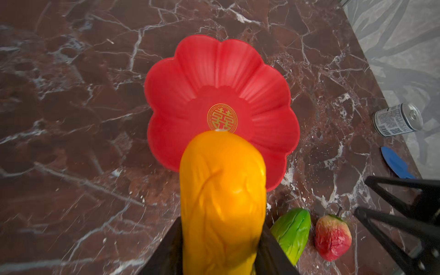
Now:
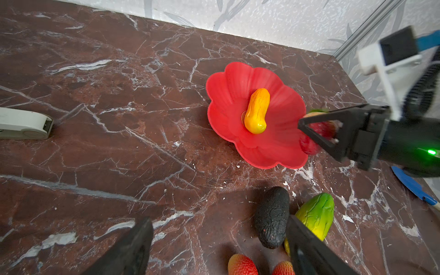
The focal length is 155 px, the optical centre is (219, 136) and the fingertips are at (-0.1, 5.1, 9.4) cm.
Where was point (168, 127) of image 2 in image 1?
[102, 150]
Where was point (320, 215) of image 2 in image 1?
[292, 242]
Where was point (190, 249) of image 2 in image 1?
out of view
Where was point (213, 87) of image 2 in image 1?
[155, 88]
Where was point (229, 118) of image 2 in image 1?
[191, 121]
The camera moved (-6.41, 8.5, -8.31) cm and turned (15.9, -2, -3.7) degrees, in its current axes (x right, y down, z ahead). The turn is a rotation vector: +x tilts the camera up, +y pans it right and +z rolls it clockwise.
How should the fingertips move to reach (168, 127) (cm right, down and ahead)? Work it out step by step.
Same point in image 1: (102, 150)
Lens distortion: small
Without the rotation = (102, 150) rotated by (-15.9, 2, 3.7) degrees = (102, 187)
Shift in x = 102 - 168 = -66 px
Pixels from centre = 102 - 219 = -117 px
Depth = (focal length * move right - pixels from centre * move ahead) / shift = (155 * (-6.41) - (-117) * (-8.31)) / (-66) = (-993.55 - 972.27) / (-66) = -1965.82 / (-66) = 29.8 cm
Right of the camera = (x - centre x) * depth / focal length = (168 - 219) * 29.8 / 155 = -9.8 cm
Down from the camera = (y - centre y) * depth / focal length = (127 - 136) * 29.8 / 155 = -1.7 cm
From the fingertips = (right, down, depth) - fingertips = (-9.8, -1.7, 29.8) - (-0.1, 5.1, 9.4) = (-9.7, -6.8, 20.4) cm
Would the fingertips close on that exact spot? no
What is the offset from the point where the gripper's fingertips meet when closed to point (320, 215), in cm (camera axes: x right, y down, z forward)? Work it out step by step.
Same point in image 1: (292, 242)
Lens distortion: small
Without the rotation = (292, 242) rotated by (-15.9, 2, 3.7) degrees = (311, 333)
Shift in y = 333 - 215 = 118 px
Pixels from centre = 333 - 136 = 197 px
Depth = (focal length * move down - pixels from centre * move ahead) / shift = (155 * 8.5 - 197 * (-8.31)) / 118 = (1317.5 - (-1637.07)) / 118 = 2954.57 / 118 = 25.0 cm
Right of the camera: about 16.3 cm
Down from the camera: about 12.0 cm
From the fingertips = (right, down, depth) - fingertips = (16.3, 12.0, 25.0) - (-0.1, 5.1, 9.4) = (16.4, 6.9, 15.6) cm
Would the fingertips close on that exact spot? no
